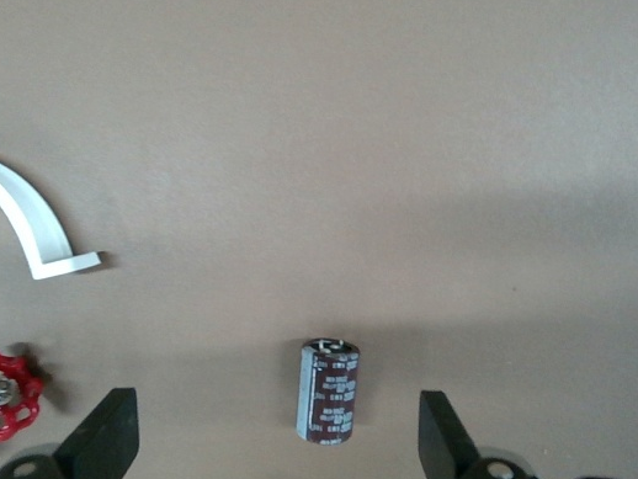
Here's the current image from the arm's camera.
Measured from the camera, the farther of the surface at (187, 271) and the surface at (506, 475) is the surface at (187, 271).
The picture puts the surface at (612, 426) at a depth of 25.4 centimetres.
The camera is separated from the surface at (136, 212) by 26.7 centimetres.
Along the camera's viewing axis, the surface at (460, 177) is 25.1 centimetres out.
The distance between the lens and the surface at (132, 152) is 26.4 centimetres.
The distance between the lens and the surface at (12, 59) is 26.6 centimetres.
